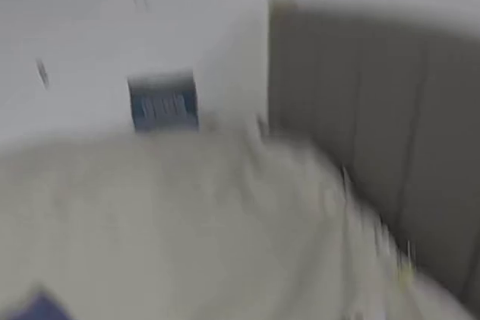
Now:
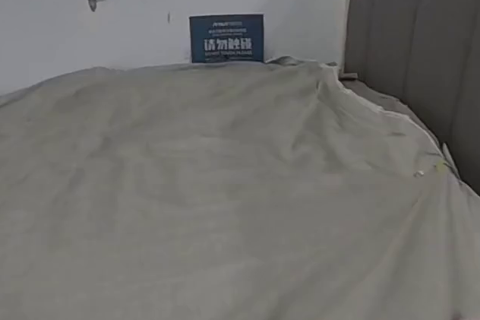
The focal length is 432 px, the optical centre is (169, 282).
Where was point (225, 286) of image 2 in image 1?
[157, 310]
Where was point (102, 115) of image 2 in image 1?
[53, 178]
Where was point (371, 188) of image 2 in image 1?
[280, 224]
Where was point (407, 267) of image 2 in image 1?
[307, 284]
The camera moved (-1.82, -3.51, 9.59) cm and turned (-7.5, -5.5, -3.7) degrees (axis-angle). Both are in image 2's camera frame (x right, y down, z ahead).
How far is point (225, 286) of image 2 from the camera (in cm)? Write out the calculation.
Same point in image 1: (157, 310)
Lens distortion: small
Without the rotation = (157, 310) rotated by (7.5, 5.5, 3.7) degrees = (199, 254)
Disparity in y = 254 - 286 = -32 px
Pixels from centre = 254 - 282 = -28 px
Depth = (focal length × move down - pixels from centre × move ahead) / disparity = (432 × (-3.51) - (-28) × 9.59) / (-32) = (-1516.32 - (-268.52)) / (-32) = -1247.8 / (-32) = 39.0 cm
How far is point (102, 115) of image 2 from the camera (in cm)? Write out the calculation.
Same point in image 1: (53, 178)
Lens distortion: too large to triangulate
Estimated depth ≈ 71.5 cm
